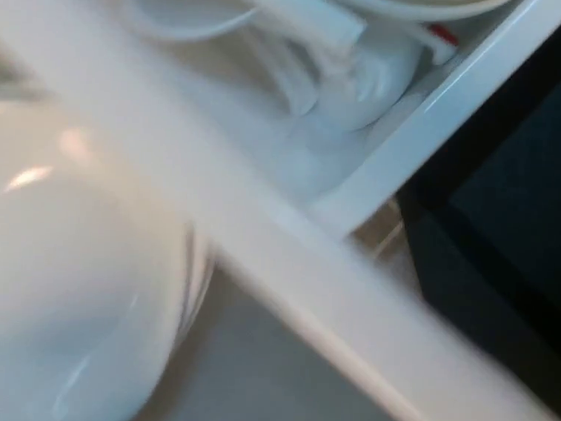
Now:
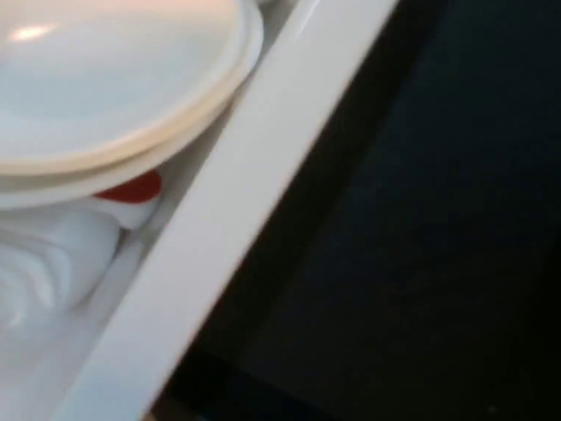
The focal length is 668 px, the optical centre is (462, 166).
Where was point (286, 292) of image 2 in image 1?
[475, 161]
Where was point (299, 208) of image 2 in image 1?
[494, 106]
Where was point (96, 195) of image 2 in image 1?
[427, 25]
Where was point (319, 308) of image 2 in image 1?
[494, 178]
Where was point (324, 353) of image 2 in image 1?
[491, 210]
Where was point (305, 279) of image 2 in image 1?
[489, 155]
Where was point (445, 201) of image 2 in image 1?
out of view
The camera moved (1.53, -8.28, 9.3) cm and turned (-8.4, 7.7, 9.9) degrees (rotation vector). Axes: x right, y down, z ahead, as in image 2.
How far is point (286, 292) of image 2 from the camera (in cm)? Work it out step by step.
Match in image 1: (475, 161)
Lens distortion: small
Corrected for the turn = (475, 161) rotated by (8.4, -7.7, -9.9) degrees = (375, 68)
Shift in y = 68 - 292 = -224 px
Pixels from centre = 68 - 166 = -98 px
Depth = (focal length × move down - pixels from centre × move ahead) / shift = (668 × (-8.28) - (-98) × 9.3) / (-224) = (-5531.04 - (-911.4)) / (-224) = -4619.64 / (-224) = 20.6 cm
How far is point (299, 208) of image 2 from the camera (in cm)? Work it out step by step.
Match in image 1: (494, 106)
Lens distortion: small
Corrected for the turn = (494, 106) rotated by (8.4, -7.7, -9.9) degrees = (384, 8)
Shift in y = 8 - 208 = -200 px
Pixels from centre = 8 - 166 = -158 px
Depth = (focal length × move down - pixels from centre × move ahead) / shift = (668 × (-8.28) - (-158) × 9.3) / (-200) = (-5531.04 - (-1469.4)) / (-200) = -4061.64 / (-200) = 20.3 cm
